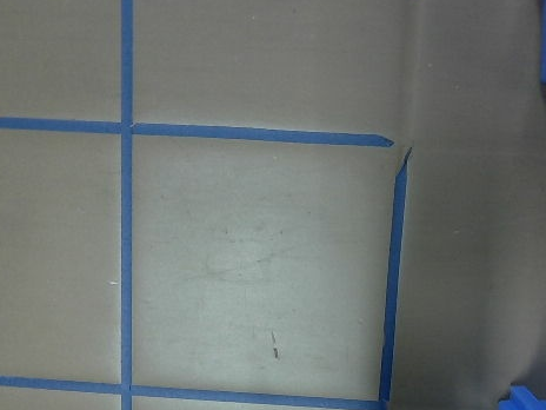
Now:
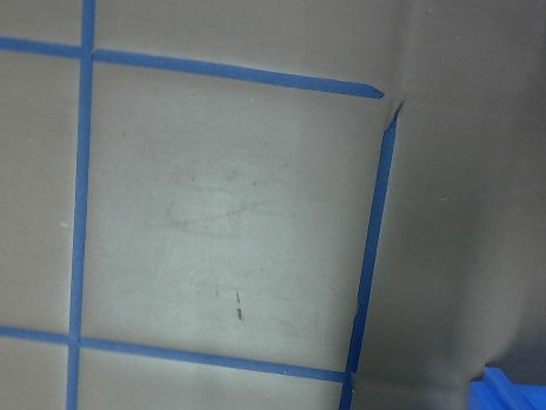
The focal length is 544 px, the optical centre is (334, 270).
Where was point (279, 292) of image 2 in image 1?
[311, 330]
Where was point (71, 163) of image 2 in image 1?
[116, 227]
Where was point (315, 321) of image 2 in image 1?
[347, 354]
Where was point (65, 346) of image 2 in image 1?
[118, 395]
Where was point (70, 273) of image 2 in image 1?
[119, 327]
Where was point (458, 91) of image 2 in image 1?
[461, 133]
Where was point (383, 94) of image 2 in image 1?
[392, 143]
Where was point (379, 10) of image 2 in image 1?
[383, 68]
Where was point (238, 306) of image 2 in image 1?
[274, 346]
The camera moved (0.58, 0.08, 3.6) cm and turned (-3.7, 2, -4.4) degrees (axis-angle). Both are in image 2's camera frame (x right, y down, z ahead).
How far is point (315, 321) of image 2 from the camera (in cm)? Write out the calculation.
Match in image 1: (347, 354)
Lens distortion: small
With the camera's turn undone = (347, 354) rotated by (3.7, -2, 4.4) degrees = (323, 318)
Shift in x = 323 - 315 = 8 px, too small to triangulate
Depth by eye ≈ 46.1 cm
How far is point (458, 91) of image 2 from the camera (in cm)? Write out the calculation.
Match in image 1: (461, 133)
Lens distortion: small
With the camera's turn undone = (461, 133) rotated by (3.7, -2, 4.4) degrees = (455, 106)
Shift in y = 106 - 91 = 15 px
Pixels from centre = 106 - 270 = -164 px
Depth = (focal length · move down - pixels from centre · move ahead) / shift = (544 · 0.08 - (-164) · 3.6) / 15 = (43.52 - (-590.4)) / 15 = 633.92 / 15 = 42.3 cm
